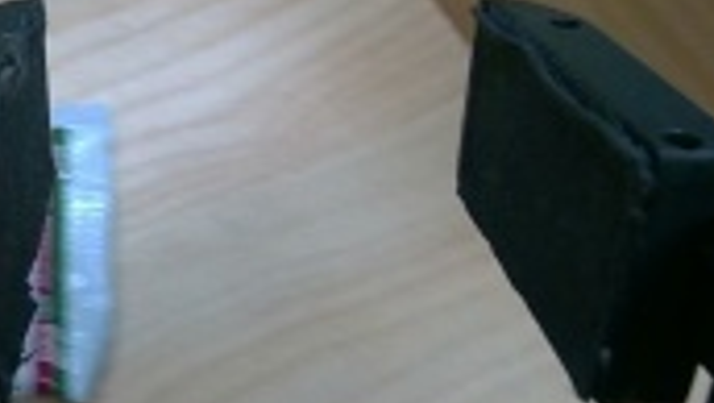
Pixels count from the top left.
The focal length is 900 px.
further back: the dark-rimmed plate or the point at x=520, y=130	Not visible.
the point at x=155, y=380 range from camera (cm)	17.7
